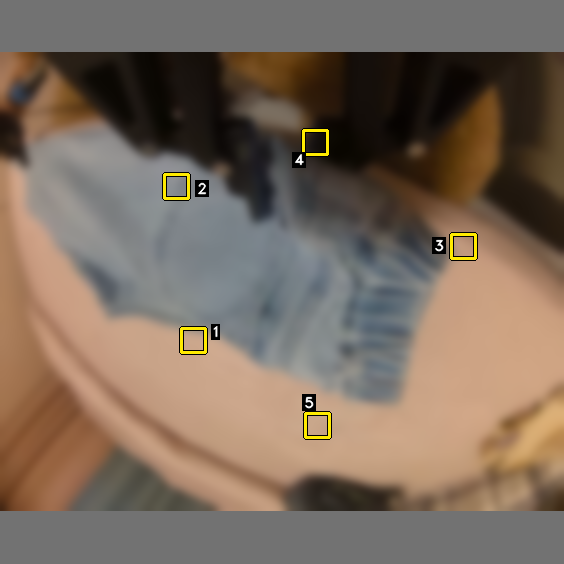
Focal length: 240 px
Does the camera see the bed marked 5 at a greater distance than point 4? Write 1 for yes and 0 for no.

1

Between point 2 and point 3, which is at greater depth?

Point 2.

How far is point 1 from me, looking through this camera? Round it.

0.24 metres.

